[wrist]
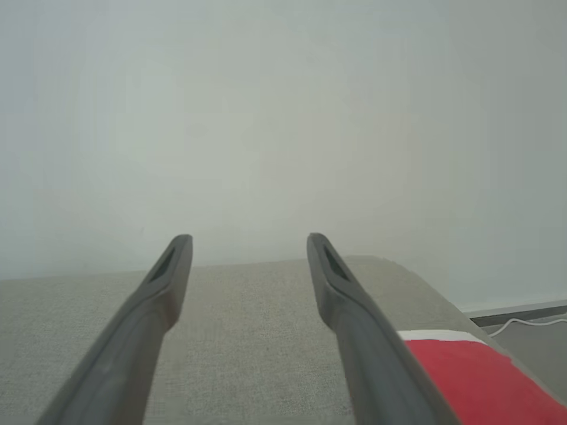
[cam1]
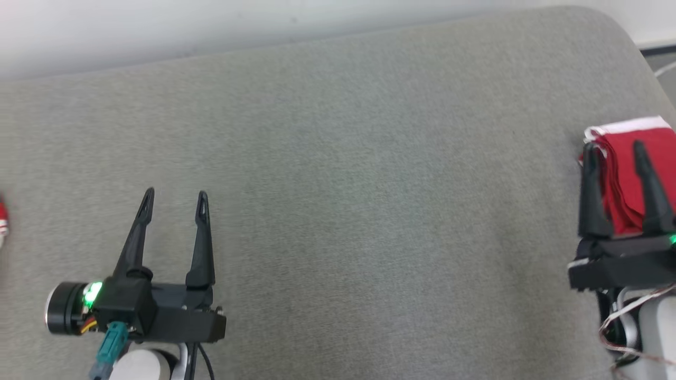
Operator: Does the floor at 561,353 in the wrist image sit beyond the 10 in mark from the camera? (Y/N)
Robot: Y
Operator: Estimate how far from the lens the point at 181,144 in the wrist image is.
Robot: 19.1 in
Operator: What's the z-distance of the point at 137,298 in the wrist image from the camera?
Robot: 2.9 in
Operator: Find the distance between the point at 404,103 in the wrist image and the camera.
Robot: 21.2 in
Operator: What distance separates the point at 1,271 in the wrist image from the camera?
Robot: 19.4 in
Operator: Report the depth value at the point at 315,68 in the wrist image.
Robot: 19.1 in
